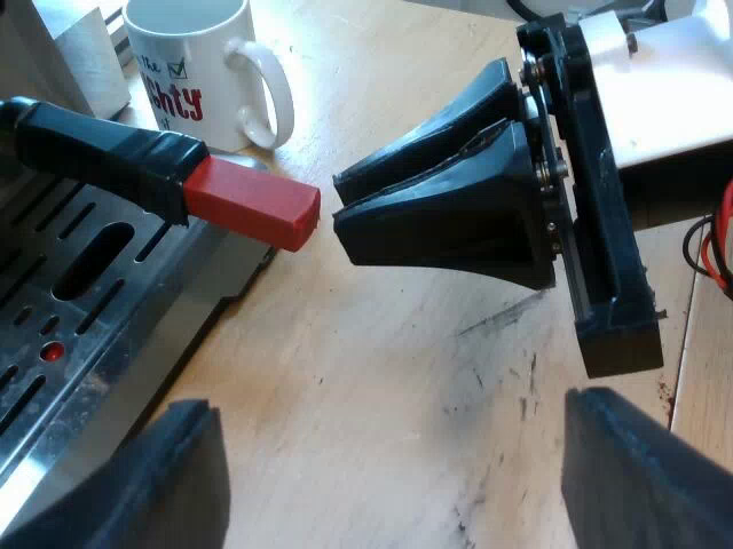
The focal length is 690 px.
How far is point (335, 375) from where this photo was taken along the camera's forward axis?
377 mm

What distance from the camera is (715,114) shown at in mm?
191

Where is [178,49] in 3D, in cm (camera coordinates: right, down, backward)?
(-12.2, -14.9, -43.1)

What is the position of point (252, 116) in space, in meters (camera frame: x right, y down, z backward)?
(-0.086, -0.123, -0.486)

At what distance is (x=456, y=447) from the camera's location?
34.9cm

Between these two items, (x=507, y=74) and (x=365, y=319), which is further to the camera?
(x=365, y=319)

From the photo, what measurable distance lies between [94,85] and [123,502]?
1.583 feet

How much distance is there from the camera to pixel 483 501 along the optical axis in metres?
0.331

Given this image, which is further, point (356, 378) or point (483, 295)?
point (483, 295)

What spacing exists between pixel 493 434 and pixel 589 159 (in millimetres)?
195

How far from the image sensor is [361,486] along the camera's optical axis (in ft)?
1.104

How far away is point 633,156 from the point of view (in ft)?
0.630

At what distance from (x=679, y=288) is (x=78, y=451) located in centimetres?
33.4

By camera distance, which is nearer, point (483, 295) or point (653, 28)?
point (653, 28)

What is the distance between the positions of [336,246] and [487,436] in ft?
0.514

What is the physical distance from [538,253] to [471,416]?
0.537ft

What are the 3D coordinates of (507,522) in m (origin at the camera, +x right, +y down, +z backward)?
(0.061, 0.107, -0.324)

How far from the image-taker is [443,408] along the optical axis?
36.3cm

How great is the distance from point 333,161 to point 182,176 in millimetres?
253

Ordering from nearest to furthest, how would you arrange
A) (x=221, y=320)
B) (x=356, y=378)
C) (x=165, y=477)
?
1. (x=165, y=477)
2. (x=356, y=378)
3. (x=221, y=320)

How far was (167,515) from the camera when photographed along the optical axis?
3.67 inches

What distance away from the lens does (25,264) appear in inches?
14.05

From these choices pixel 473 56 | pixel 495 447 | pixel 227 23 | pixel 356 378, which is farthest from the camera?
pixel 473 56
